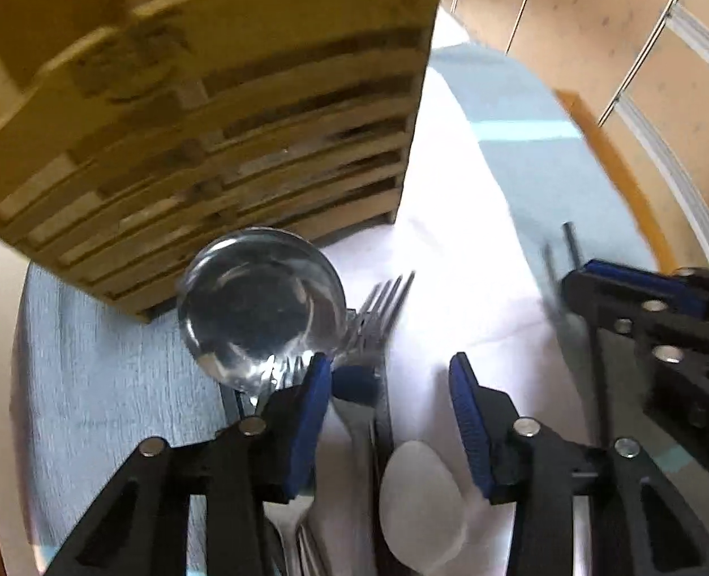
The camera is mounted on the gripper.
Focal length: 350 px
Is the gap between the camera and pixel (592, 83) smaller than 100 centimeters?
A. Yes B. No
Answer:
A
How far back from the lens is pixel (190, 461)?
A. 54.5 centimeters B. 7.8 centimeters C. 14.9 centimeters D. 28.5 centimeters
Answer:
B
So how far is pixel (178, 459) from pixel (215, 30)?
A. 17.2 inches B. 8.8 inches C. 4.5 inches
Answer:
C
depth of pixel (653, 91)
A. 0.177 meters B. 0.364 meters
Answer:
B
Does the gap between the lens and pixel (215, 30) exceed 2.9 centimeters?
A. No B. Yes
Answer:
B
